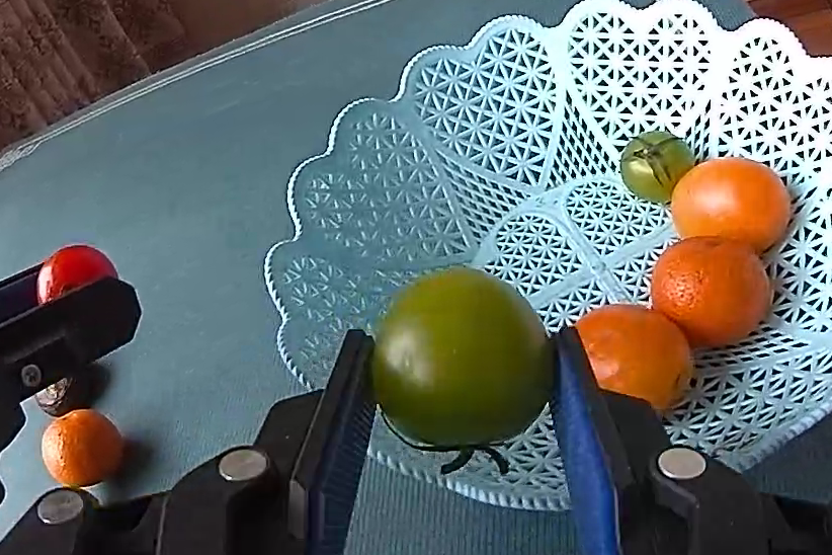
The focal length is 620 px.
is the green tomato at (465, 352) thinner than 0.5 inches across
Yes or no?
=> no
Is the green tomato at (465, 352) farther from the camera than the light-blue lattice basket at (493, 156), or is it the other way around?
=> the light-blue lattice basket
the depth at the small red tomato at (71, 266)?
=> around 0.140 metres
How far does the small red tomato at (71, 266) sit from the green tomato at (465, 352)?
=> around 0.110 metres
